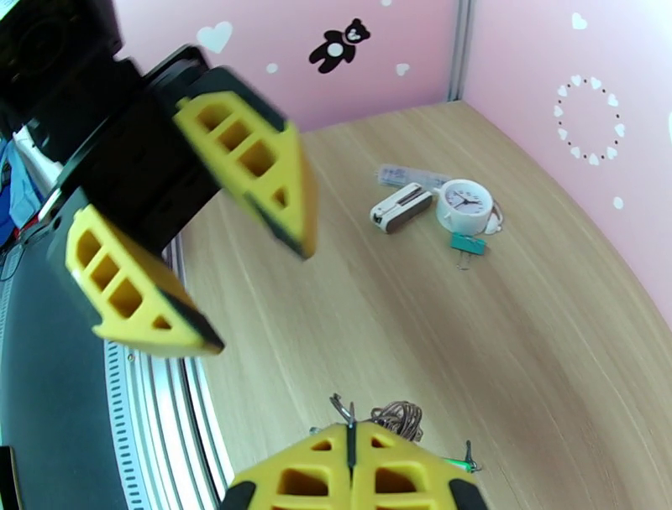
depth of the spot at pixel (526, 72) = 22.8in.
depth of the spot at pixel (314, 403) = 15.2in.
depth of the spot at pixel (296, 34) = 23.4in.
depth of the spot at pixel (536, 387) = 15.0in.
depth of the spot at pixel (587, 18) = 14.5in.
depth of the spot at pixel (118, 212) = 4.8in.
